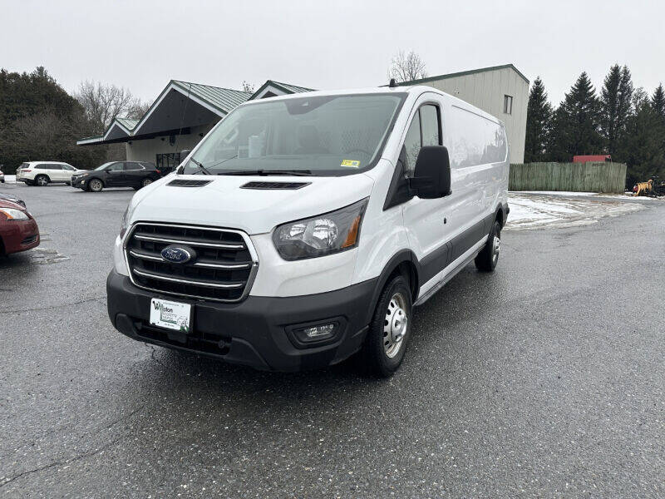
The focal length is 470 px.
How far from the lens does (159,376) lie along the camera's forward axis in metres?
3.33

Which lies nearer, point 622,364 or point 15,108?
point 622,364

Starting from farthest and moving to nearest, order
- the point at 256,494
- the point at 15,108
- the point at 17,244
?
1. the point at 15,108
2. the point at 17,244
3. the point at 256,494

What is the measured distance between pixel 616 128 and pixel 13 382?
79.3m

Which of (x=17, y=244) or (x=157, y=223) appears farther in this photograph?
(x=17, y=244)

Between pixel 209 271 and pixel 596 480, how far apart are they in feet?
7.42

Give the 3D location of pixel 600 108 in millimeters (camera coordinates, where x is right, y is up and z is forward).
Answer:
(38008, 19976, 66500)

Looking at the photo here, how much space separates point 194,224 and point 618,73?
8346cm

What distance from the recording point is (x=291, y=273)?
8.41 feet

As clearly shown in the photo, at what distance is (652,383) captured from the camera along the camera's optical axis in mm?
3275

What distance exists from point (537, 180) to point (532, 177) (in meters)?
0.36

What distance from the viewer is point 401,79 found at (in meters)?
46.1

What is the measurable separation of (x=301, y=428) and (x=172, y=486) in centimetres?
76

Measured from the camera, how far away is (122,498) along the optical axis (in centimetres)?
215

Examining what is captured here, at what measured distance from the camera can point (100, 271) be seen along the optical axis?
21.2 feet

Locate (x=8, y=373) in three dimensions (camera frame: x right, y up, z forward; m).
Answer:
(-2.33, -0.89, 3.38)

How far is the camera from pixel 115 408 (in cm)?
291

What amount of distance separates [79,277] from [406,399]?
194 inches

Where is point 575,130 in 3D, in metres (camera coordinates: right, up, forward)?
(32.16, 15.78, 62.03)

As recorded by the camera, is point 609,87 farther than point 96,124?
Yes

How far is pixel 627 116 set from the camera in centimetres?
6562

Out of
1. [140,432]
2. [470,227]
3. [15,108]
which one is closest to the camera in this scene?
[140,432]

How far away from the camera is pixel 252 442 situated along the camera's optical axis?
2576mm
